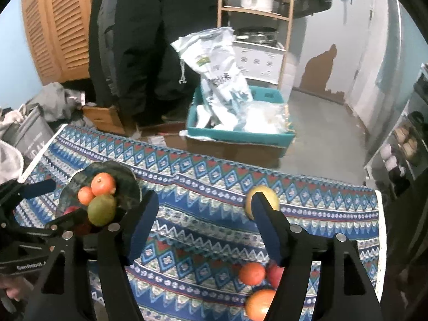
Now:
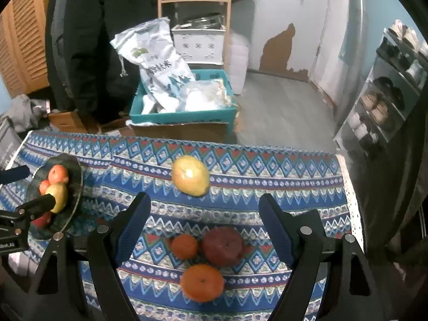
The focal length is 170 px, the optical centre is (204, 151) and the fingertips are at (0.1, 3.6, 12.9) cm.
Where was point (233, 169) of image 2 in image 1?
[296, 200]
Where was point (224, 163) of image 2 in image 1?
[289, 193]
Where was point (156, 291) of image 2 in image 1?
[216, 314]
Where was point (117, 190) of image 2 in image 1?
[183, 213]
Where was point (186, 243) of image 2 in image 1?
[254, 270]
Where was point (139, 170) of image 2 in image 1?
[206, 193]
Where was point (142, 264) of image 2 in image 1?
[205, 289]
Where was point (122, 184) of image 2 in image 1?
[188, 207]
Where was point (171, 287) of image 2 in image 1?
[231, 310]
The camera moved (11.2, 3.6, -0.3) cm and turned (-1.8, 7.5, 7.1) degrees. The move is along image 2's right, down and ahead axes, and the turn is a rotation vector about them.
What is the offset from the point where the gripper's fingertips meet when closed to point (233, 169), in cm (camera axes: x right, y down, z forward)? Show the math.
Match in image 1: (296, 200)
Lens distortion: too large to triangulate
Depth by eye ~ 36.3 cm
Right of the camera = (x - centre x) * depth / focal length = (233 - 204) * 36.3 / 170 = 6.2 cm
Down from the camera = (y - centre y) * depth / focal length = (169 - 151) * 36.3 / 170 = 3.8 cm
From the fingertips = (right, down, depth) - fingertips = (6.2, 3.8, 36.3) - (0.1, 3.6, 12.9) = (6.1, 0.2, 23.4) cm
If I closed now, would that point be between the fingertips? no
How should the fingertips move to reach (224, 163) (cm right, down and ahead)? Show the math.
Match in image 1: (289, 193)
Lens distortion: too large to triangulate
Depth by eye ~ 36.8 cm
Right of the camera = (x - centre x) * depth / focal length = (224 - 204) * 36.8 / 170 = 4.3 cm
Down from the camera = (y - centre y) * depth / focal length = (163 - 151) * 36.8 / 170 = 2.6 cm
From the fingertips = (right, down, depth) - fingertips = (4.3, 2.6, 36.8) - (0.1, 3.6, 12.9) = (4.2, -1.0, 23.9) cm
If I closed now, would that point be between the fingertips? no
